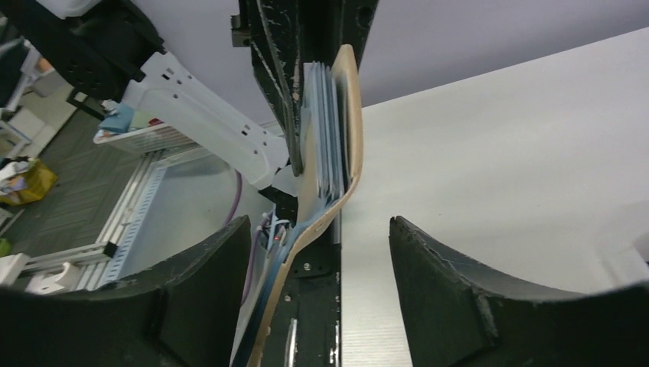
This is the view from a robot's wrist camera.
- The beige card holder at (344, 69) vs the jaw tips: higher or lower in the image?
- higher
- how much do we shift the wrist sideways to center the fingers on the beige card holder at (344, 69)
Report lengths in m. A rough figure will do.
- 0.01 m to the right
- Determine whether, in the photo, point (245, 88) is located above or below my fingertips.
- above
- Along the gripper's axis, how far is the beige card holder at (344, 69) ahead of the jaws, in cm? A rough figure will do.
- ~5 cm
